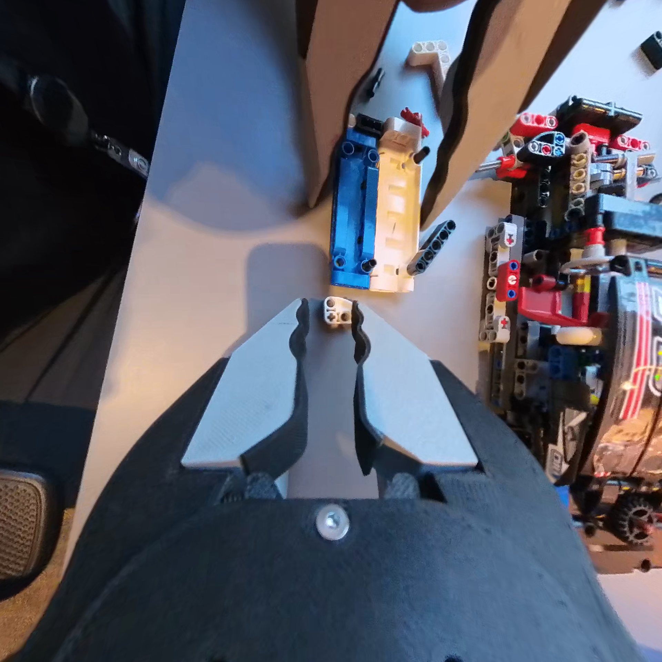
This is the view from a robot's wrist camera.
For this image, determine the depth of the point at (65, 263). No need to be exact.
18 centimeters
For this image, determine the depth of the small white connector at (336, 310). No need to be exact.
16 centimeters
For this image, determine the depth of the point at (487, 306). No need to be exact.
17 centimeters
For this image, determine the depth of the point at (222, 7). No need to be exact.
16 centimeters
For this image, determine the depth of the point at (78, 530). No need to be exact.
14 centimeters
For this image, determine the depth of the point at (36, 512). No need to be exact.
15 centimeters
